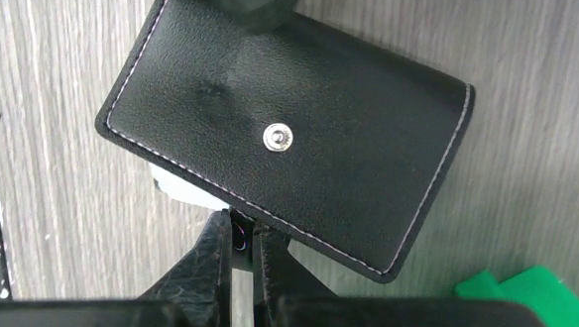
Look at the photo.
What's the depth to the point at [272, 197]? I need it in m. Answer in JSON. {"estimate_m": 0.130}
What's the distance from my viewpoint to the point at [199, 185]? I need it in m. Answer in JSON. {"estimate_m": 0.131}
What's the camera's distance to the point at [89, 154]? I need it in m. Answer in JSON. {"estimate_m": 0.183}
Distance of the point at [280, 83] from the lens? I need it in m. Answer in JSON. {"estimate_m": 0.130}
